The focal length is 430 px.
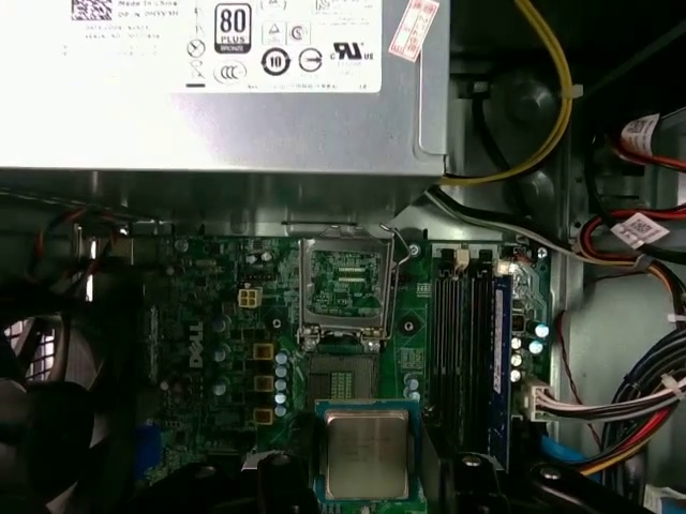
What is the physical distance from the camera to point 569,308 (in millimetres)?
248

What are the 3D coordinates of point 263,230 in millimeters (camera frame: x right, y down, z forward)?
(-47, -18, 248)

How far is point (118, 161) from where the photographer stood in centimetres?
10.1

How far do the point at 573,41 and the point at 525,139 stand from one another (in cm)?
5.4

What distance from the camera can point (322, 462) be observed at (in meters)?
0.149

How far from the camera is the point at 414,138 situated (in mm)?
99

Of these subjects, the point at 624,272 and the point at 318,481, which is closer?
the point at 318,481

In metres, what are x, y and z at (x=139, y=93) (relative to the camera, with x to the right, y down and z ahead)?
(-0.049, -0.040, 0.100)

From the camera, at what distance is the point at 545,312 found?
0.241m

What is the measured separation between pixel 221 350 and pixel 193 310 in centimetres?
2.8

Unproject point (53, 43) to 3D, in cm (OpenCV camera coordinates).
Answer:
(-6.9, -5.2, 10.0)

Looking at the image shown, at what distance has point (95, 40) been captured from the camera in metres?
0.100

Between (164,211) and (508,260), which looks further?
(508,260)

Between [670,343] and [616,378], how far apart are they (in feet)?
0.246

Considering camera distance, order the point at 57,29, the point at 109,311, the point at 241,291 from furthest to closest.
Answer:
the point at 241,291, the point at 109,311, the point at 57,29

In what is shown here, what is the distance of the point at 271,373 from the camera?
23.9cm

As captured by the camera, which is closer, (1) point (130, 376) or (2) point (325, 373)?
(1) point (130, 376)

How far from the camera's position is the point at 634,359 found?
9.90 inches

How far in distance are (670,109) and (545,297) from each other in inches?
4.28

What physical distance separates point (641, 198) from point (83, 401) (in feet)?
0.975

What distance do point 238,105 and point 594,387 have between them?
10.16 inches

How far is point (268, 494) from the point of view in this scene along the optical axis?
9.0 centimetres

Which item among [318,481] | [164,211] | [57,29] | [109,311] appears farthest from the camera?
[164,211]
